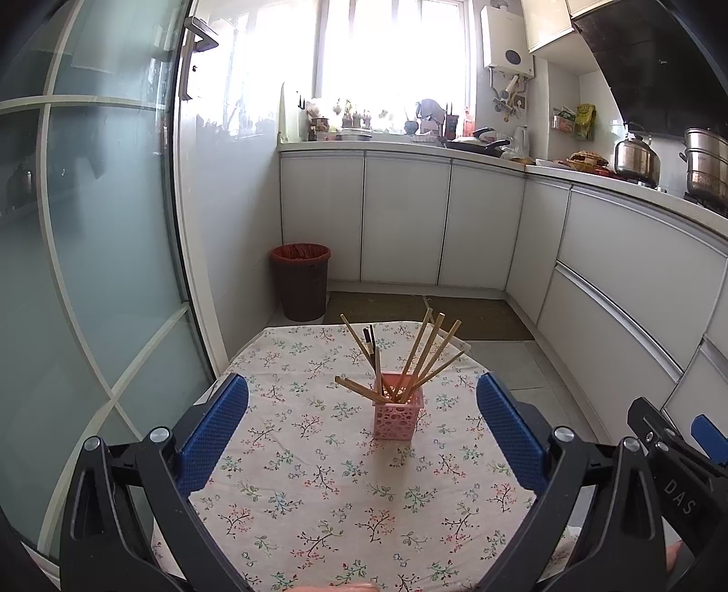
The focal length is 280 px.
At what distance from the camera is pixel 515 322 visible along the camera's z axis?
1.29 meters

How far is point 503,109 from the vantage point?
1.41m

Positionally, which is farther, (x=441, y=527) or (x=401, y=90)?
(x=401, y=90)

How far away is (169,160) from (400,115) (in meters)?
1.67

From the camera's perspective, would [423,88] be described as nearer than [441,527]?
No

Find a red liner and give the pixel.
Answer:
[305, 252]

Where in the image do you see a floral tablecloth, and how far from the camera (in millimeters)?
[319,492], 344 millimeters

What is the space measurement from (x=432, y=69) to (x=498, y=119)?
22.46 inches

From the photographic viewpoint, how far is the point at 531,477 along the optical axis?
0.06 meters

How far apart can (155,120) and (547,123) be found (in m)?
1.88

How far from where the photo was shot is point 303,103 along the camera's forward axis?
1364 millimetres

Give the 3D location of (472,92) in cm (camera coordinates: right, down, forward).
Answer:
(73.2, -139.6, 142.2)

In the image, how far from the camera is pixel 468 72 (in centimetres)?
137.1

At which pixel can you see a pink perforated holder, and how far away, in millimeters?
[399, 418], 410 millimeters

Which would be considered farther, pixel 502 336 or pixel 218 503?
pixel 502 336

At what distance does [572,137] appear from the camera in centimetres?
114.8

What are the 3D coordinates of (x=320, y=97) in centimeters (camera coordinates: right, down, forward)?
(-30.1, -138.1, 155.6)

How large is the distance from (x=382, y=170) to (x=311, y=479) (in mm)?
1204

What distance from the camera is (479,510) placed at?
0.31 metres

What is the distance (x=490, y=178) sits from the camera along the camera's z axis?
3.829ft
